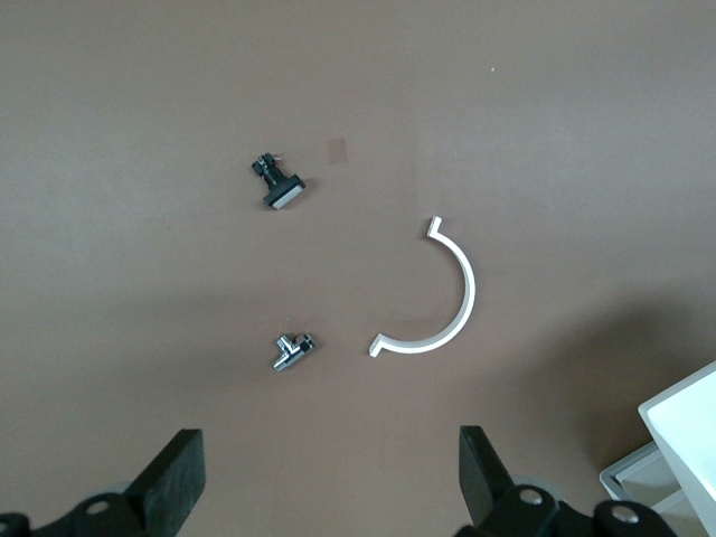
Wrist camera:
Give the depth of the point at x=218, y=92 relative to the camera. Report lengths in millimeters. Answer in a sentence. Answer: The range from the camera to the point at x=218, y=92 is 527 millimeters.
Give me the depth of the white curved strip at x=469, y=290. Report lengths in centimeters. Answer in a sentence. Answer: Looking through the camera, the white curved strip at x=469, y=290 is about 55.0 centimeters away.
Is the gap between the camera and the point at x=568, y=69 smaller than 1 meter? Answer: Yes.
